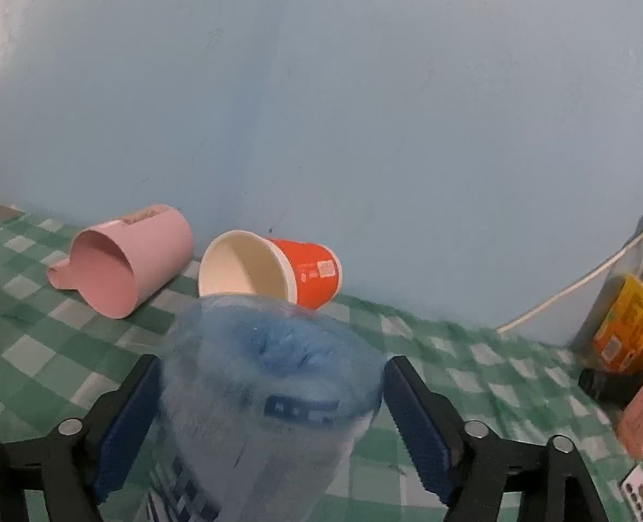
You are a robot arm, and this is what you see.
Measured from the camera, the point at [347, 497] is 14.9 centimeters away.
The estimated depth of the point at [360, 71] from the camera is 30.1 centimeters.
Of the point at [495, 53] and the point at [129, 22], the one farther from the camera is the point at [495, 53].
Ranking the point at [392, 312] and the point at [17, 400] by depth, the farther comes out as the point at [392, 312].
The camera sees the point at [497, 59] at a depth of 30.8 centimeters.
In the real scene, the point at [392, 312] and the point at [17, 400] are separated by 33.7 centimeters, point to point.
